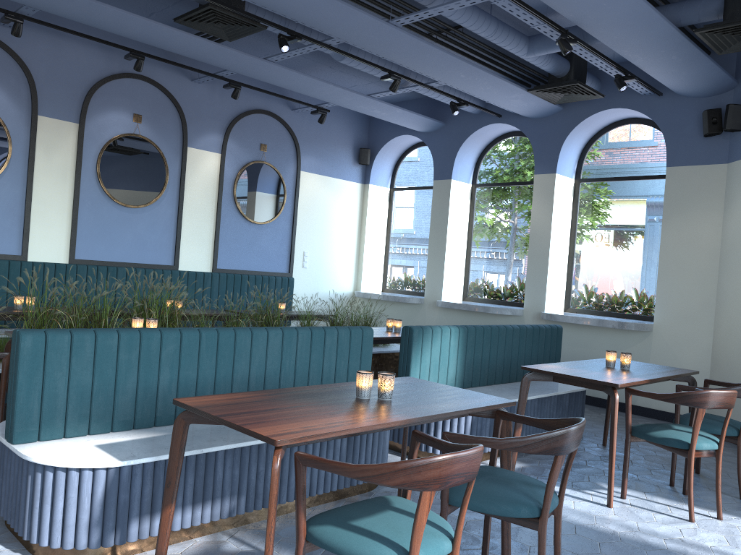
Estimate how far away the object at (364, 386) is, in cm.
289.8
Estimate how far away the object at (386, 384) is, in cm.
290.3
